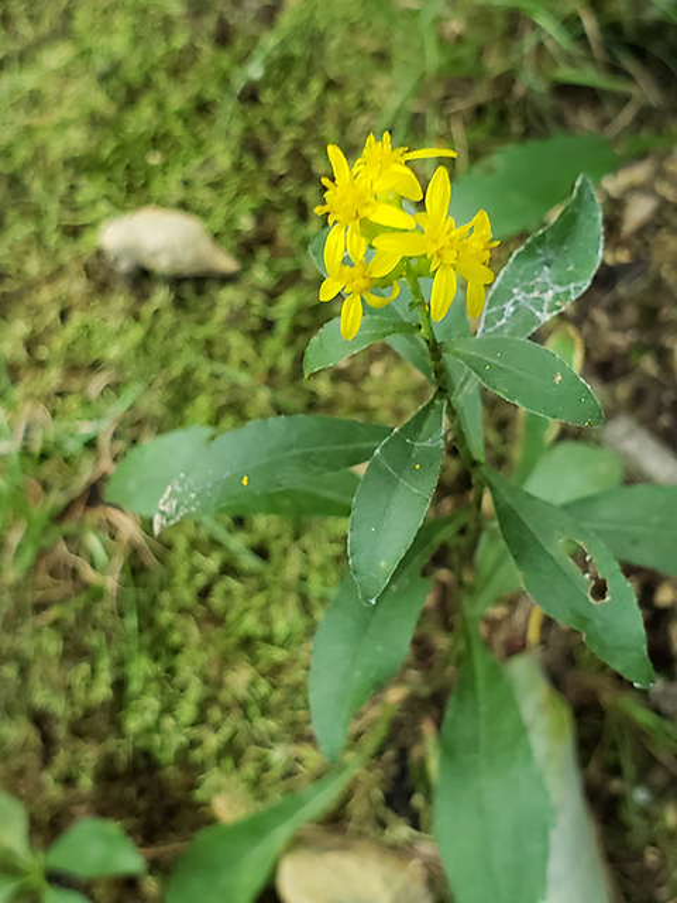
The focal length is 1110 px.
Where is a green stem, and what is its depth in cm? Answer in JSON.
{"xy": [453, 421], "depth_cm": 16.8}
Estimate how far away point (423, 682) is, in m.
0.24
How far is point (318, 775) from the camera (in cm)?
24.1
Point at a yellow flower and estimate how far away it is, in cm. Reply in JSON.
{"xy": [446, 249], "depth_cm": 14.6}
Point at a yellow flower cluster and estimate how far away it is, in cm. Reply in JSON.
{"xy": [397, 232], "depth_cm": 14.9}
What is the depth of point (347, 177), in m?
0.15
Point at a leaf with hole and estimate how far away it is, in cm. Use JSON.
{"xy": [570, 580], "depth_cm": 16.5}
